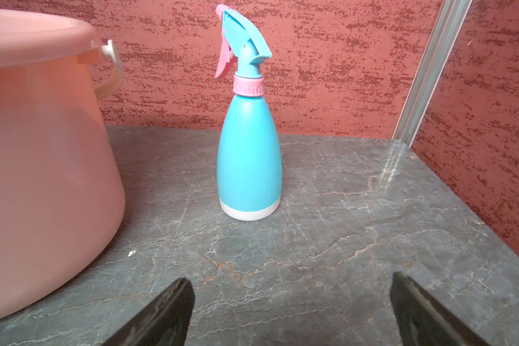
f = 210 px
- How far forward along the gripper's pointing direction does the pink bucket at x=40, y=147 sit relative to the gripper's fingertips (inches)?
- Along the tool axis, the pink bucket at x=40, y=147 sits beyond the tool tip by 2.4 in.
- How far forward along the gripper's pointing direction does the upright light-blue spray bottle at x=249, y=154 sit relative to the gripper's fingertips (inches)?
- Along the tool axis, the upright light-blue spray bottle at x=249, y=154 sits beyond the tool tip by 5.7 in.
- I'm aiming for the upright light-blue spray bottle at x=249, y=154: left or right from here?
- The upright light-blue spray bottle at x=249, y=154 is positioned to the gripper's left.
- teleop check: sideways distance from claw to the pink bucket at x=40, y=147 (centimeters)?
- Relative to the jaws, the side-to-side position of the pink bucket at x=40, y=147 is 16.0 cm left.
